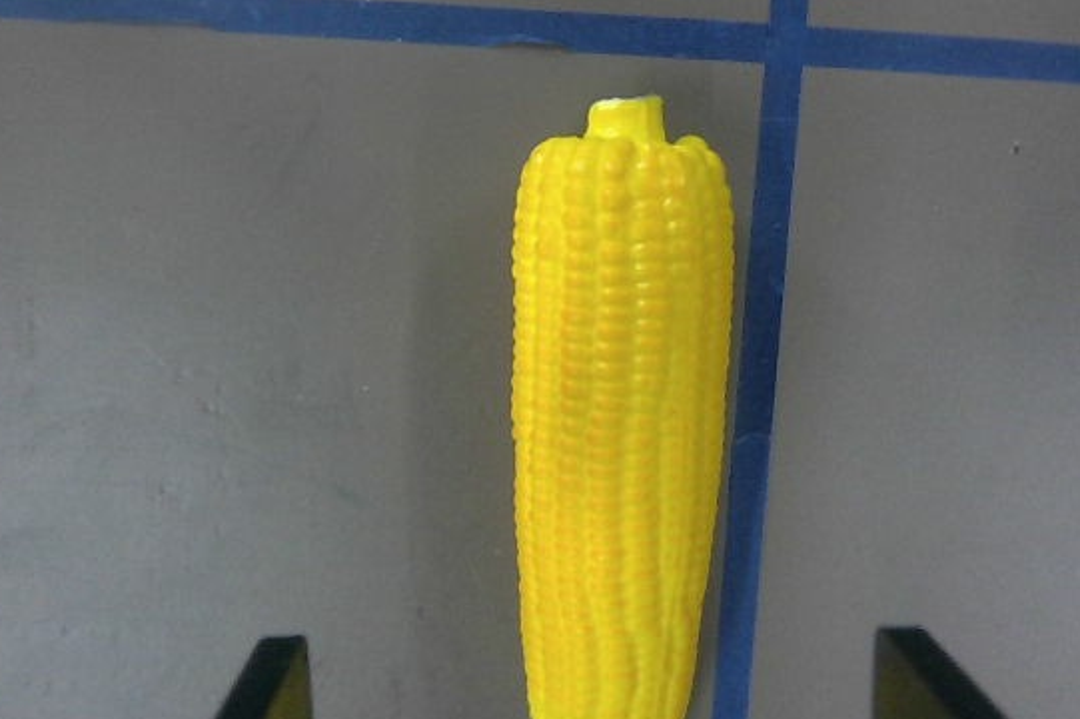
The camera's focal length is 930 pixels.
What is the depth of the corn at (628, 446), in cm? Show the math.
Actual size ~ 4.6 cm
Endpoints: (515, 445), (721, 447)
Size in the image = sqrt((721 - 515)**2 + (447 - 445)**2) = 206 px
Depth = focal length * actual size / size in the image = 930 * 4.6 / 206 = 20.8 cm
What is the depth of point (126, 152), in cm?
23.3
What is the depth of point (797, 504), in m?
0.247
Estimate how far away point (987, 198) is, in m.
0.236
